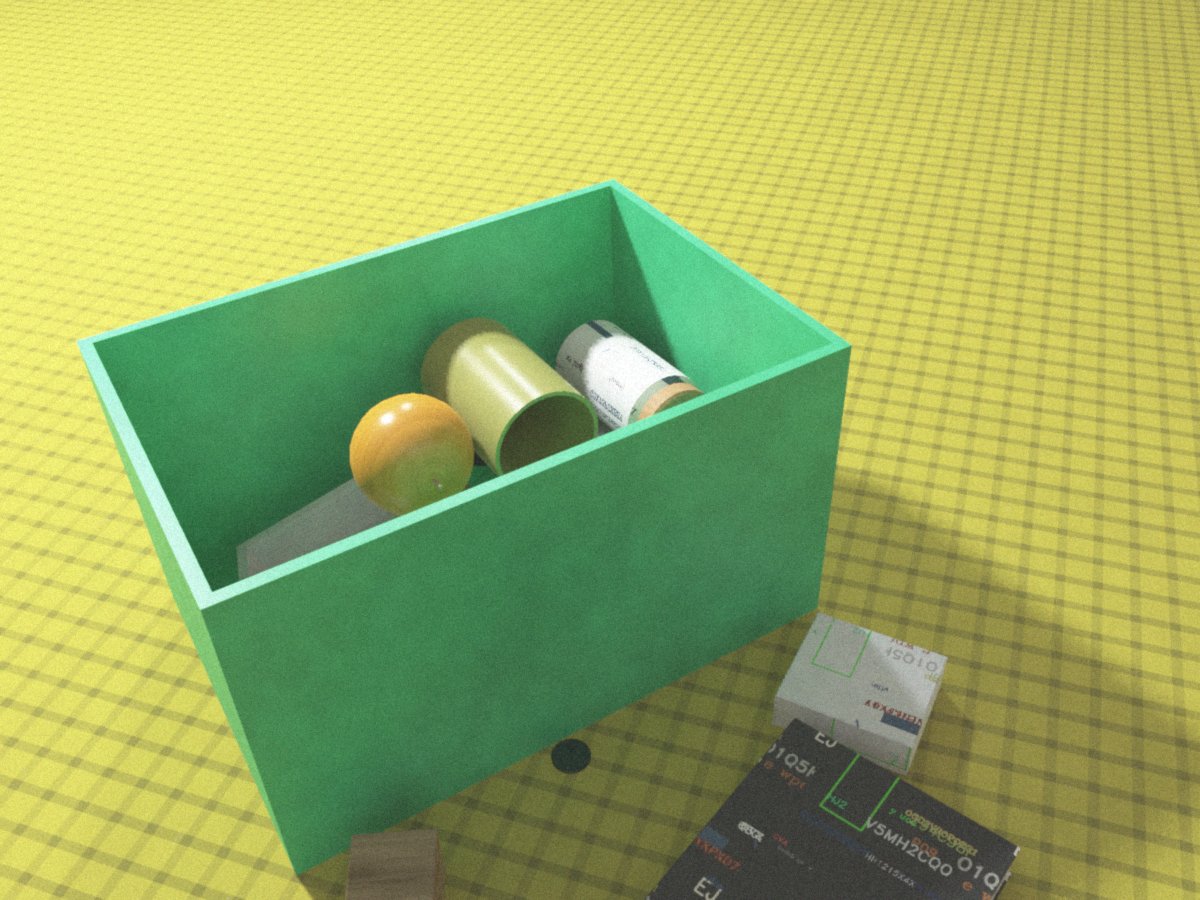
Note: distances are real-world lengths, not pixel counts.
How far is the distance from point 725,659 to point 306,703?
297 mm

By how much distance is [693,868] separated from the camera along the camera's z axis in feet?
2.039

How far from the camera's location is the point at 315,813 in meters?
0.633

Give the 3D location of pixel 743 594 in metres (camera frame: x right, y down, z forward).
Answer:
(0.093, 0.093, 0.742)

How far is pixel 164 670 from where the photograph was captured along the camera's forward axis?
77.4cm

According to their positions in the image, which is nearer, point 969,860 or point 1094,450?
point 969,860

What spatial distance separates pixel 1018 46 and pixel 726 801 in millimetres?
1331

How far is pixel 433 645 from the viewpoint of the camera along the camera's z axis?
610 mm

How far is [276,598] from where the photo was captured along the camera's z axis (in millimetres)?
535

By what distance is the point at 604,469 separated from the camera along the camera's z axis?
60.7 centimetres

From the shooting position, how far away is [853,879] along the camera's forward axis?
0.614 metres

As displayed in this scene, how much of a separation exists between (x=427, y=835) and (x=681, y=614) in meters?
0.203

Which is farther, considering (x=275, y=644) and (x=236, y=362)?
(x=236, y=362)

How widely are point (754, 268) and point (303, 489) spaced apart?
1.774ft

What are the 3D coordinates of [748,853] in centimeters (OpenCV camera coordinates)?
(8.1, 22.0, 62.7)

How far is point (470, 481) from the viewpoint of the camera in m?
0.913

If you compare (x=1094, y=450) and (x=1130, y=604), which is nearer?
(x=1130, y=604)
